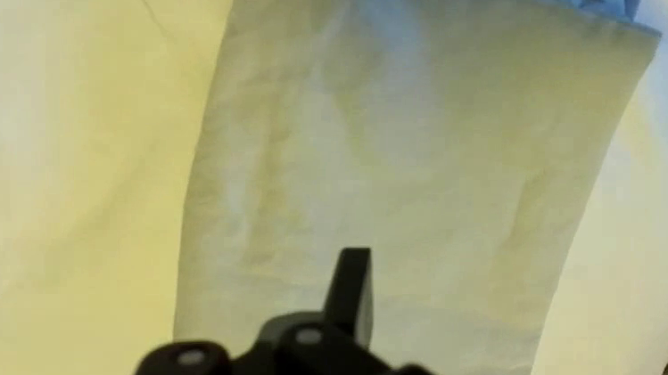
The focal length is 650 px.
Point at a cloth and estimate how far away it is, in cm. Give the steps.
Position in the image: (414, 52)
Opposite edges: (211, 93), (588, 192)
Apparent span = sqrt((588 - 211)^2 + (192 - 93)^2) = 390 px
Real span ≈ 20.2 cm
Distance = focal length * real span / apparent span = 650 * 20.2 / 390 = 33.7 cm
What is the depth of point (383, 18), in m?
0.30
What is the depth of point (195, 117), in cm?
32.3
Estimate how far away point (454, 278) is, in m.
0.35
